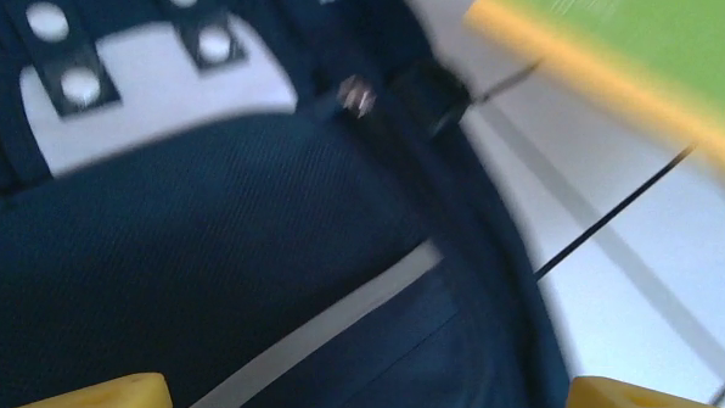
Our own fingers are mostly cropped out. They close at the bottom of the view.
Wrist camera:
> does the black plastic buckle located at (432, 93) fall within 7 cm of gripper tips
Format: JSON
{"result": false}
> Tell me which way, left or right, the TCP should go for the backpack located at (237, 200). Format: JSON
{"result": "left"}
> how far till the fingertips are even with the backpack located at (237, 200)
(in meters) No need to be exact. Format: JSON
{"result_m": 0.09}
